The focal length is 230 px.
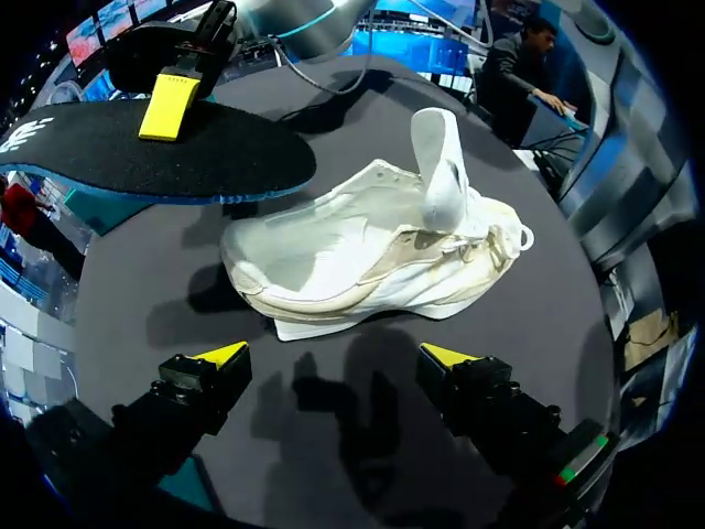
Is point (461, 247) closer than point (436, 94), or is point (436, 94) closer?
point (461, 247)

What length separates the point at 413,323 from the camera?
21.5cm

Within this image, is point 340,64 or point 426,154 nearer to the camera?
point 426,154

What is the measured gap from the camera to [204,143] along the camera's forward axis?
3.48 inches

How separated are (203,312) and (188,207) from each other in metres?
0.182

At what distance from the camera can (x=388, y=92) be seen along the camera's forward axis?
432mm

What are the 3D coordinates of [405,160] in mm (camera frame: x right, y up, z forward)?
(90, 153, 314)

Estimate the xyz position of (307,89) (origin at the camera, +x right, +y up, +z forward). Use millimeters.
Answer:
(-93, 431, 455)

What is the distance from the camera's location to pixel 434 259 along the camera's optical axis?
0.483 feet

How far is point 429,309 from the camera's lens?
19.9 cm

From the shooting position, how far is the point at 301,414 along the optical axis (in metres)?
0.182

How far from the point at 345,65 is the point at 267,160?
72.8cm

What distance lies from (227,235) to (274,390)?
150 mm

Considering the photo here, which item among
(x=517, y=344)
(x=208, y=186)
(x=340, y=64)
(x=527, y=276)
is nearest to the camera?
(x=208, y=186)

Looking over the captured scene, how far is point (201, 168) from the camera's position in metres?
0.082

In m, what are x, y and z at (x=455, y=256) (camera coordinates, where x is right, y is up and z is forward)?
(0.084, 0.006, 0.165)

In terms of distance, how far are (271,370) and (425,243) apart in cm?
17.9

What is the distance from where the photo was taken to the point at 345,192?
0.166 metres

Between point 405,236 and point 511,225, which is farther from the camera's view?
point 511,225

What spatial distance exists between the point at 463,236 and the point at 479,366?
0.330 ft

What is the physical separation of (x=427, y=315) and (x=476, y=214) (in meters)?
0.104

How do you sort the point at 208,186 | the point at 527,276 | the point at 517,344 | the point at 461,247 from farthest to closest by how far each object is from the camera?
the point at 527,276 → the point at 517,344 → the point at 461,247 → the point at 208,186

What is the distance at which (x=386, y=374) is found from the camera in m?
0.196
